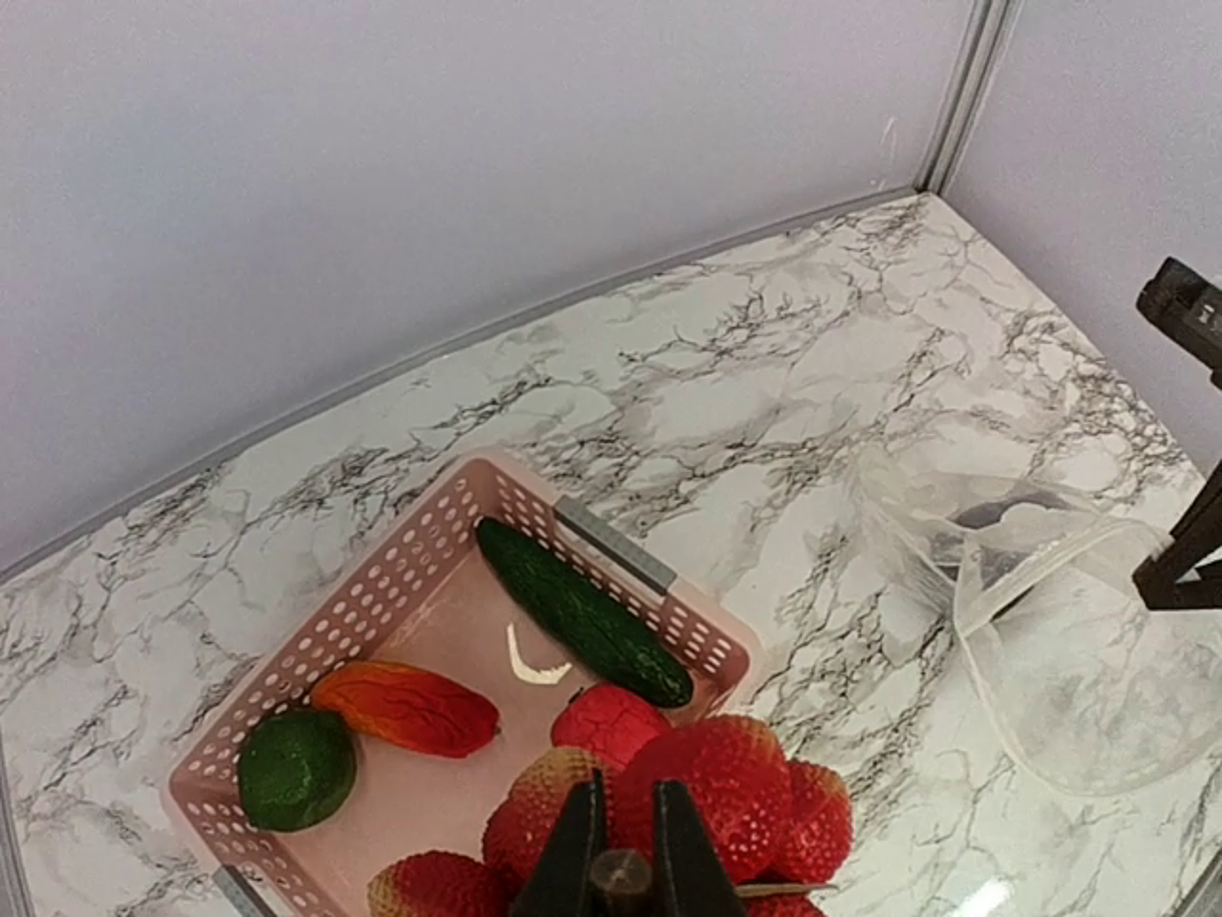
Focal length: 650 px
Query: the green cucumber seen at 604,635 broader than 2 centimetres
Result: yes
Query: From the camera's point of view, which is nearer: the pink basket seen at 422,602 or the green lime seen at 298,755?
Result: the green lime
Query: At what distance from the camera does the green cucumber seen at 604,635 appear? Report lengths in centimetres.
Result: 36.5 centimetres
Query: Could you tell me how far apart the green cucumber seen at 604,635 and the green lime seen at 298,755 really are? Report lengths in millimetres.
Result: 192 millimetres
